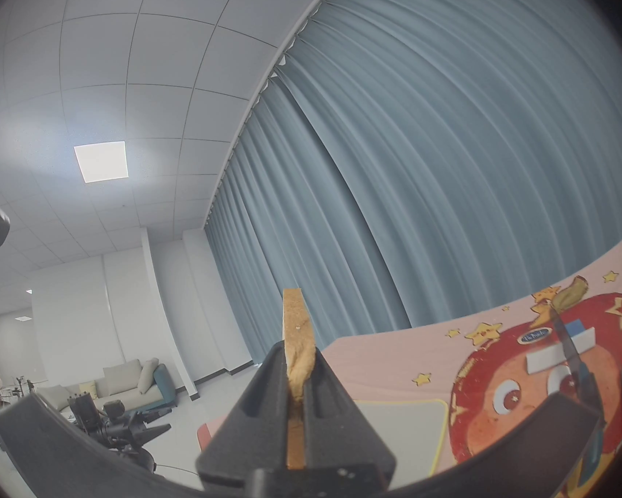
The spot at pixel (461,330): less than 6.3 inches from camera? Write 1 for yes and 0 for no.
0
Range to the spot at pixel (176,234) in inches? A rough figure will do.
129 inches
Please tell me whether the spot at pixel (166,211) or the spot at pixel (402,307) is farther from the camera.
The spot at pixel (166,211)
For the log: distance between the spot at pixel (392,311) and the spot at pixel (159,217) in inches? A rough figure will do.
136 inches
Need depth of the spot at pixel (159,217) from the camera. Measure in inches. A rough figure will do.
100 inches
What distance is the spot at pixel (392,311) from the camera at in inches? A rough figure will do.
41 inches
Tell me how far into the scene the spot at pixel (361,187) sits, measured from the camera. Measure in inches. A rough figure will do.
41 inches
